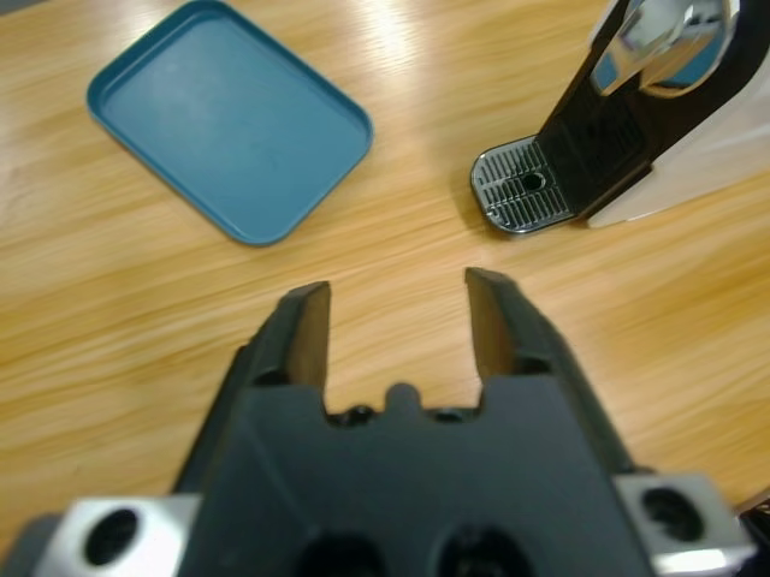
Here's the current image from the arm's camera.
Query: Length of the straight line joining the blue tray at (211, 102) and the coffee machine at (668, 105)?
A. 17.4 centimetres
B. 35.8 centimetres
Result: B
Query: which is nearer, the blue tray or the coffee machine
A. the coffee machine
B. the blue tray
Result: A
